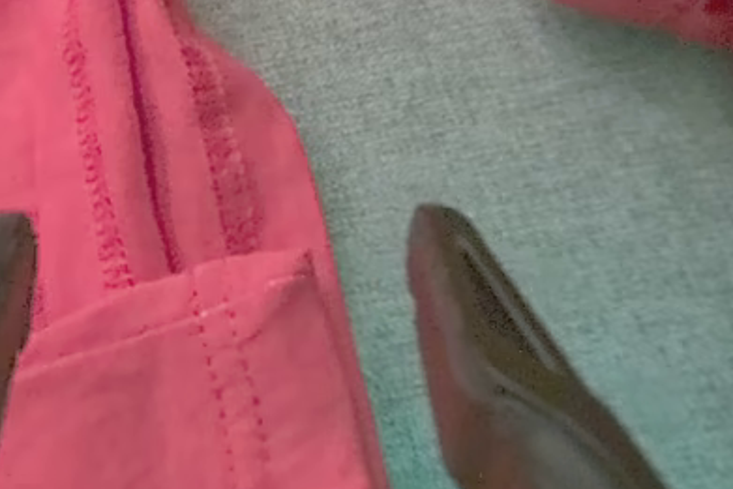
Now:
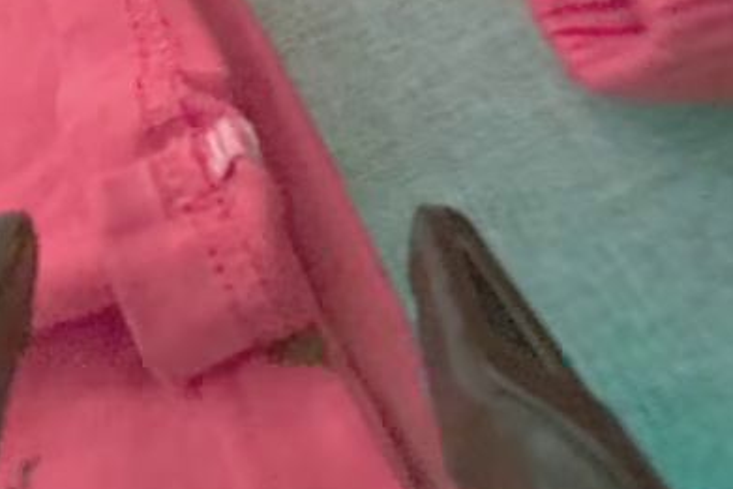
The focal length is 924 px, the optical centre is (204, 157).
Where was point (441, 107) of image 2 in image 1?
[424, 5]
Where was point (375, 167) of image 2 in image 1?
[360, 38]
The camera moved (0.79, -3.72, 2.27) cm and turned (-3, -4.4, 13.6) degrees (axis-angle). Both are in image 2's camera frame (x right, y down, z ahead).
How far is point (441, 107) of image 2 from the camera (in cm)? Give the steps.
In image 1: (424, 5)
Lens distortion: small
Corrected for the turn = (424, 5) rotated by (3, 4.4, -13.6) degrees = (453, -106)
Parallax in y = -106 - 107 = -213 px
Pixels from centre = -106 - 157 = -263 px
Depth = (focal length × move down - pixels from centre × move ahead) / parallax = (924 × (-3.72) - (-263) × 2.27) / (-213) = (-3437.28 - (-597.01)) / (-213) = -2840.27 / (-213) = 13.3 cm
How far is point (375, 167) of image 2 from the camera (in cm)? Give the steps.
In image 1: (360, 38)
Lens distortion: small
Corrected for the turn = (360, 38) rotated by (3, 4.4, -13.6) degrees = (396, -56)
Parallax in y = -56 - 167 = -223 px
Pixels from centre = -56 - 157 = -213 px
Depth = (focal length × move down - pixels from centre × move ahead) / parallax = (924 × (-3.72) - (-213) × 2.27) / (-223) = (-3437.28 - (-483.51)) / (-223) = -2953.77 / (-223) = 13.2 cm
